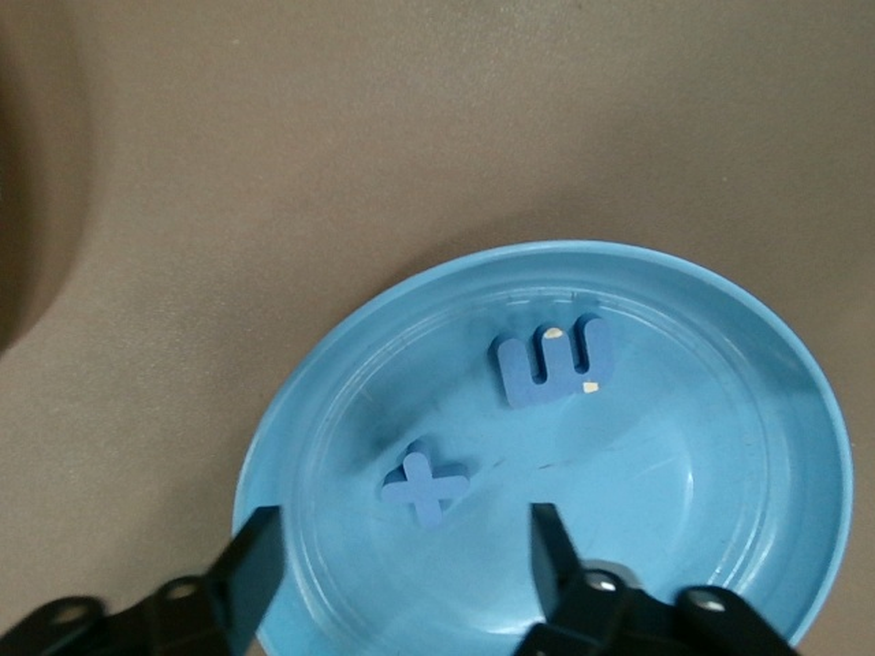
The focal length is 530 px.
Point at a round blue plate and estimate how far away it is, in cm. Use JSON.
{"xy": [766, 410], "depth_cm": 17.6}
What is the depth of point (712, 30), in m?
0.155
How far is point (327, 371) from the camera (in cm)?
15.7
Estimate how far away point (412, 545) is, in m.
0.190
